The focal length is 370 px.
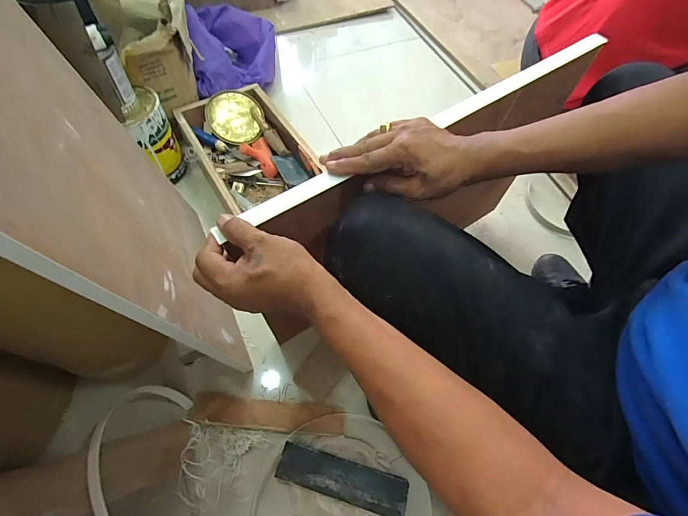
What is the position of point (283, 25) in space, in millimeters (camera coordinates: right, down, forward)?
(-226, -864, 1362)

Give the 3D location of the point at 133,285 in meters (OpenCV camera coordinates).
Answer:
(-0.239, 0.032, 0.415)

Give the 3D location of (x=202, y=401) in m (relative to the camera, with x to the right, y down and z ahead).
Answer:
(-0.258, 0.261, 0.667)

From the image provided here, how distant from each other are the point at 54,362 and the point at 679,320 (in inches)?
32.34

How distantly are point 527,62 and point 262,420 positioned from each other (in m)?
1.13

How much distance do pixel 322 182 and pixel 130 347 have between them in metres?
0.54

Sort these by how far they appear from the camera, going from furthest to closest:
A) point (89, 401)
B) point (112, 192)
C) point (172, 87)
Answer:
1. point (172, 87)
2. point (89, 401)
3. point (112, 192)

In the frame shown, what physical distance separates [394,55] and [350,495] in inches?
51.96

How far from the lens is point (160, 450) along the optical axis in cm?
59.0

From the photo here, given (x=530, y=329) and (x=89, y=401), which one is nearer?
(x=530, y=329)

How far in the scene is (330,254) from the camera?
402 millimetres

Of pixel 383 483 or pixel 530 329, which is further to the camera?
pixel 383 483

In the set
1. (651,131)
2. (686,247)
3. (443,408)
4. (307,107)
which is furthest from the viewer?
(307,107)

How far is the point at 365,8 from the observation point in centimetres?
141.9

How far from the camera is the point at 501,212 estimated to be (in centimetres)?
94.0

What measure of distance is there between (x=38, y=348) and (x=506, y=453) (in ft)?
2.23

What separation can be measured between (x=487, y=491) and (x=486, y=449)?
2.6 cm

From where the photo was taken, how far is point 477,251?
37.2 cm

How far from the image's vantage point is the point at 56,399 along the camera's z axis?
2.015 ft

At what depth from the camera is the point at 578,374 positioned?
329 mm

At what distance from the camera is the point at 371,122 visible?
125.3 cm

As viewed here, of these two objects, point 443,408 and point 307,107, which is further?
point 307,107

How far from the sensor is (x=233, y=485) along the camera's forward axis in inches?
24.39
